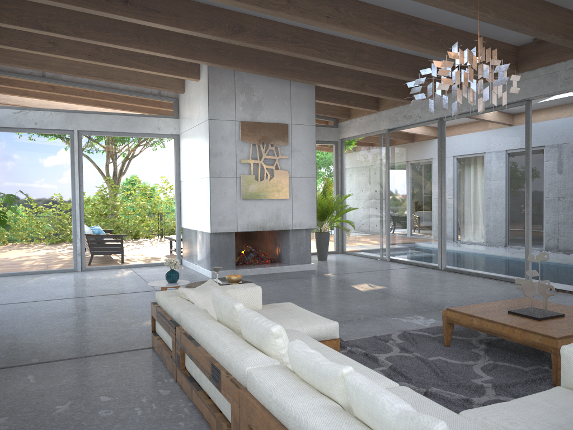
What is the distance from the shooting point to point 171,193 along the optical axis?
10.2 meters

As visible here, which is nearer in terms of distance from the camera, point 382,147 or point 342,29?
point 342,29

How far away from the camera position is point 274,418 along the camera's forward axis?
81.4 inches

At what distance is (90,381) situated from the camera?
3682 mm

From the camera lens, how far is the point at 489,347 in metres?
4.32

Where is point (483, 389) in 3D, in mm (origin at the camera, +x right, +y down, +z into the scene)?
(1341, 1192, 3384)

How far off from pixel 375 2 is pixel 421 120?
3524 millimetres

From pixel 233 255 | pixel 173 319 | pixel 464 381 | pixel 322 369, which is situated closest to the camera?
pixel 322 369

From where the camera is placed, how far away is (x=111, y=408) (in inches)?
126

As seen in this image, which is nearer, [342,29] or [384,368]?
[384,368]

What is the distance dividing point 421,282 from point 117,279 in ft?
16.5

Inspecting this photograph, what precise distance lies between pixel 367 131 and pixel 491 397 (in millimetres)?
8114

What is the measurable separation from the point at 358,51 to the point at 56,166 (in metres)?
5.91

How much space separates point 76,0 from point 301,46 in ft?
9.66

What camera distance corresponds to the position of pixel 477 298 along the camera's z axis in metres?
6.49

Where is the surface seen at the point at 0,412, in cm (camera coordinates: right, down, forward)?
(-181, 125, 315)

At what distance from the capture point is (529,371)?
12.2 feet

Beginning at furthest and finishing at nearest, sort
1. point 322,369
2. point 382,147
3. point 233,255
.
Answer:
1. point 382,147
2. point 233,255
3. point 322,369

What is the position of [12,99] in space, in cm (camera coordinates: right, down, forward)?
(-495, -208, 896)

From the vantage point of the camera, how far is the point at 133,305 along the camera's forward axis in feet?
20.6

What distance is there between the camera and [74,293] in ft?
23.7

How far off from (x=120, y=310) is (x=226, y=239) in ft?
9.44

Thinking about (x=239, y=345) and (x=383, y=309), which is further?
(x=383, y=309)
